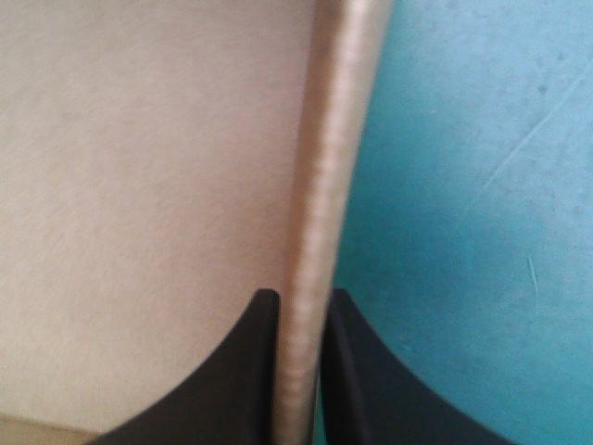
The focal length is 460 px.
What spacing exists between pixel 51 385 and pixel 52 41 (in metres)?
0.139

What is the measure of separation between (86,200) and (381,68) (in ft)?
0.389

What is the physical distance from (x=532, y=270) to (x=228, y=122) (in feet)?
0.358

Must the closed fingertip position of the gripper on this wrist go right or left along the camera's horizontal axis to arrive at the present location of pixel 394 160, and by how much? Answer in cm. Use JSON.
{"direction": "right", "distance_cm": 3.1}

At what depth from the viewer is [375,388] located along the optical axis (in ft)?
0.246

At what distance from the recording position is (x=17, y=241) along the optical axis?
0.184m

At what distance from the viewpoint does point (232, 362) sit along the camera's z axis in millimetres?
82

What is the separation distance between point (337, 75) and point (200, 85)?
0.157 feet

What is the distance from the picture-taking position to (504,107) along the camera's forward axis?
0.137 m

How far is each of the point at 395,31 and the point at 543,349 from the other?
11.1cm

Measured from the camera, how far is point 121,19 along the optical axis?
157 millimetres

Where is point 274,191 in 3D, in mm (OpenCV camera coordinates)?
(-7, -3, 159)

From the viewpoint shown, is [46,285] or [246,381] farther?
[46,285]

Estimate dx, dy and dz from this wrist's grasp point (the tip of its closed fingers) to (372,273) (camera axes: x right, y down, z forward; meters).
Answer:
(0.025, -0.008, 0.033)

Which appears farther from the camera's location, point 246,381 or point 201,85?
point 201,85

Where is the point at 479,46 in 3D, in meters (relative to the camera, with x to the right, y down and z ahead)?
(0.054, -0.045, 0.136)

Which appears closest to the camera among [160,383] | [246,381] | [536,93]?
[246,381]

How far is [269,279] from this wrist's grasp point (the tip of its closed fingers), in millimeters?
43

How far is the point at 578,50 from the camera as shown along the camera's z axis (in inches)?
5.11

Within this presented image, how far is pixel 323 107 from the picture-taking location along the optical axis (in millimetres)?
146

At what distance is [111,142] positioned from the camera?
0.554 feet

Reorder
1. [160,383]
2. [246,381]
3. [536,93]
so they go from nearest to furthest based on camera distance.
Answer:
[246,381]
[536,93]
[160,383]

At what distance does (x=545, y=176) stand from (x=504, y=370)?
0.064 m

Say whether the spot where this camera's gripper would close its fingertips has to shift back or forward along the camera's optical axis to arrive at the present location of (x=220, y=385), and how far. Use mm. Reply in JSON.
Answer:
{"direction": "back", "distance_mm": 48}

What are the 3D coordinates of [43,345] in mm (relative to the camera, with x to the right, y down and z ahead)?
(-105, 60, 193)

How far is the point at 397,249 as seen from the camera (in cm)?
15.2

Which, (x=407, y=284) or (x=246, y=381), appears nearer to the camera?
(x=246, y=381)
